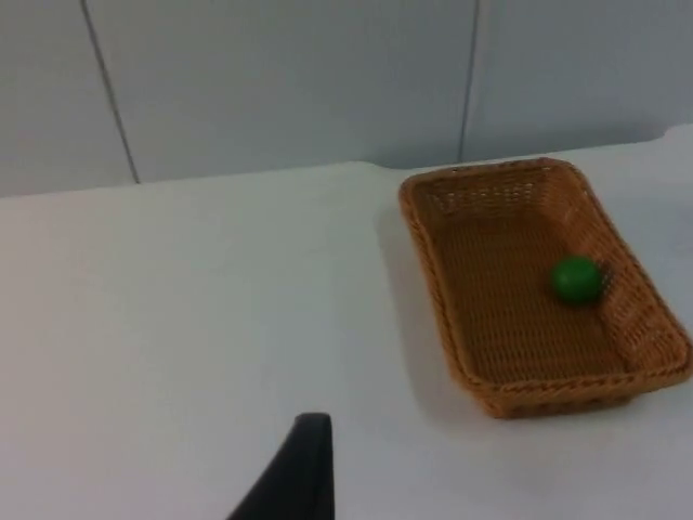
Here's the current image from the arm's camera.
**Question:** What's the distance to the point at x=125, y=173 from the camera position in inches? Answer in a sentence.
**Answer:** In camera coordinates, the point at x=125, y=173 has a depth of 32.0 inches.

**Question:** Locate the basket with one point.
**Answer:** x=434, y=284

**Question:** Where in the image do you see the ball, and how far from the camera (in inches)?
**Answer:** x=576, y=278, 24.2 inches

